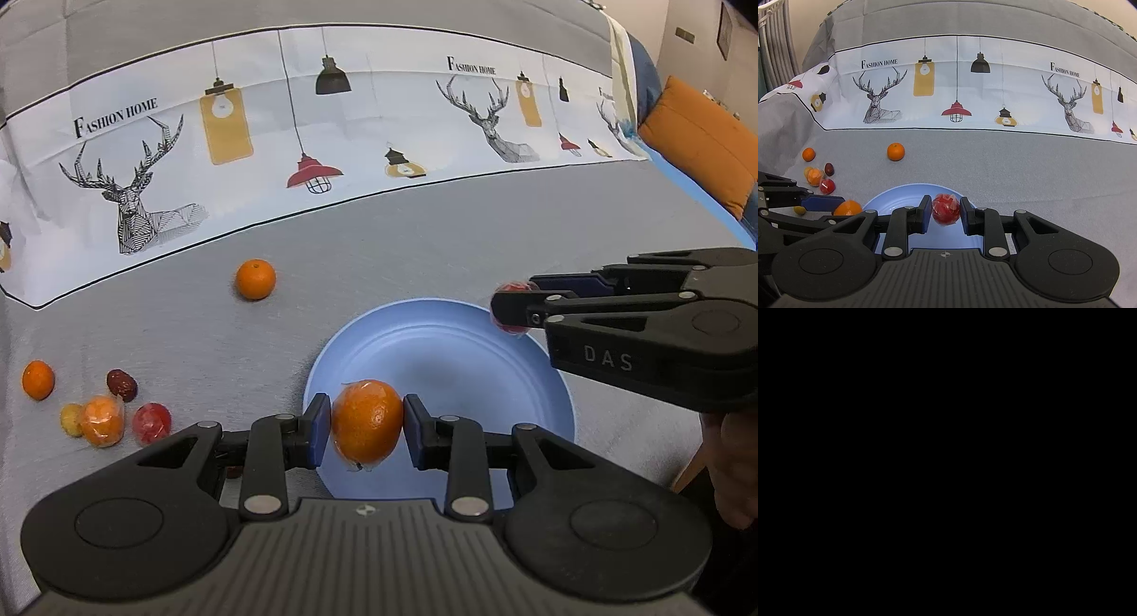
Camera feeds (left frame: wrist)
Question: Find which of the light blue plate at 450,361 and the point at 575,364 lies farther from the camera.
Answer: light blue plate at 450,361

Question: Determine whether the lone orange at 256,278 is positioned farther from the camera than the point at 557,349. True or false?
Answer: True

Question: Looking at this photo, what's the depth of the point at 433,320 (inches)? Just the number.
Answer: 11.7

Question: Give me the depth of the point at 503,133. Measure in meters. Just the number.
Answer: 0.594

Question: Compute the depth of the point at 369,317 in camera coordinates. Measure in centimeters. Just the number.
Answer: 28.2

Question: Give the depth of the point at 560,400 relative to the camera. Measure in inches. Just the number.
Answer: 9.5

